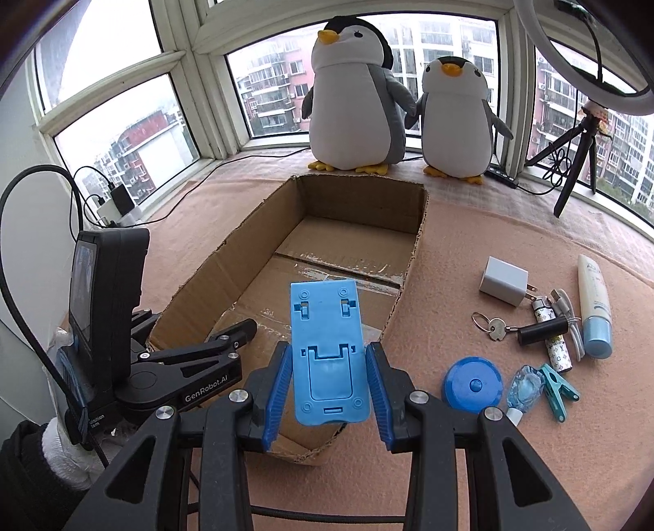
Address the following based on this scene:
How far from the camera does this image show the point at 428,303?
22.1 centimetres

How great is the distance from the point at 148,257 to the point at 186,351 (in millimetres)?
328

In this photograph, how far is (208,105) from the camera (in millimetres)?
500

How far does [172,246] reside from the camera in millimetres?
367

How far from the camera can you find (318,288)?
0.132 metres

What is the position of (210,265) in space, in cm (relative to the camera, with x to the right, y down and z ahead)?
(-11.1, -1.7, 21.9)

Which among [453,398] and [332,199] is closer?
[453,398]

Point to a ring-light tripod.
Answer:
(584, 140)

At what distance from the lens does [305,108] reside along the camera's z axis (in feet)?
1.307

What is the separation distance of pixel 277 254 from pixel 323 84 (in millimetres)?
300

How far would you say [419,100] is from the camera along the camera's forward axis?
312 mm

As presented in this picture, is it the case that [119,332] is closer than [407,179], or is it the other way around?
[119,332]

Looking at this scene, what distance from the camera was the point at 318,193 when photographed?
0.984 ft

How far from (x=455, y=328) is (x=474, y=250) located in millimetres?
108

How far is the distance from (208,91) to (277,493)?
796 millimetres

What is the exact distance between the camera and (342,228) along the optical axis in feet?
0.986

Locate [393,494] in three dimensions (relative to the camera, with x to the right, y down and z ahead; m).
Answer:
(0.045, 0.145, 0.124)

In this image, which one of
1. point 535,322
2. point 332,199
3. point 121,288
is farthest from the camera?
point 332,199

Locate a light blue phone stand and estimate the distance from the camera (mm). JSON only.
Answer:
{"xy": [327, 347], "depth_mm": 117}

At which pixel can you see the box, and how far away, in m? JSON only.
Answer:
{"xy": [352, 241], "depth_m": 0.283}
